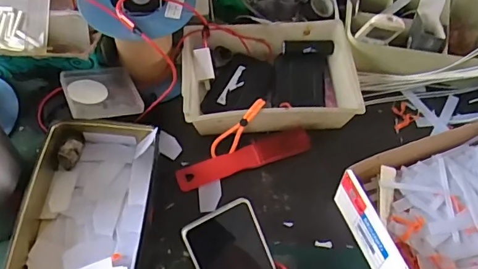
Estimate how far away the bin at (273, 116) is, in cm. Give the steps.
Edge pixels: (182, 84), (357, 74)
Actual size across the view: about 26.0 cm
Size in the image = sqrt((357 - 182)^2 + (84 - 74)^2) = 175 px
Focal length: about 460 px
Distance = focal length * actual size / size in the image = 460 * 26.0 / 175 = 68.3 cm
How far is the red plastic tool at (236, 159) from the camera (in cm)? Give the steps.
Edge pixels: (176, 181), (309, 136)
Actual size across the view: about 19.3 cm
Size in the image = sqrt((309 - 176)^2 + (181 - 136)^2) = 140 px
Distance = focal length * actual size / size in the image = 460 * 19.3 / 140 = 63.4 cm
